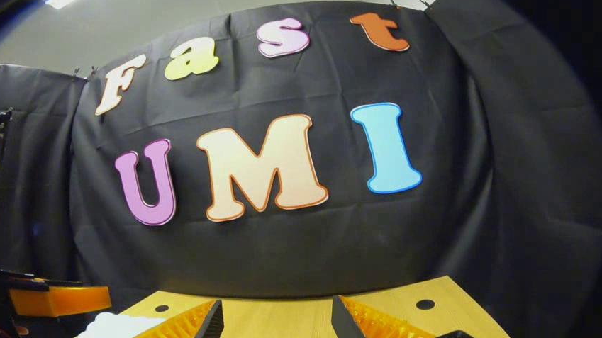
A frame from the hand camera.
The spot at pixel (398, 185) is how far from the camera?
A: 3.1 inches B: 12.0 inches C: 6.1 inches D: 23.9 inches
D
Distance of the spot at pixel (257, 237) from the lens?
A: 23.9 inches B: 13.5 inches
A
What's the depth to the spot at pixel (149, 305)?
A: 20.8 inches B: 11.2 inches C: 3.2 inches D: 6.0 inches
A
